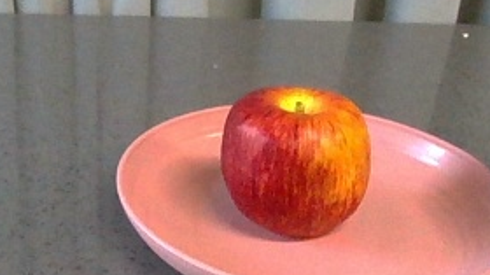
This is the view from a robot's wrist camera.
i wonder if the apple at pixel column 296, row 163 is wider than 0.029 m Yes
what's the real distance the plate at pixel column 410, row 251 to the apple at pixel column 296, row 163 0.076 m
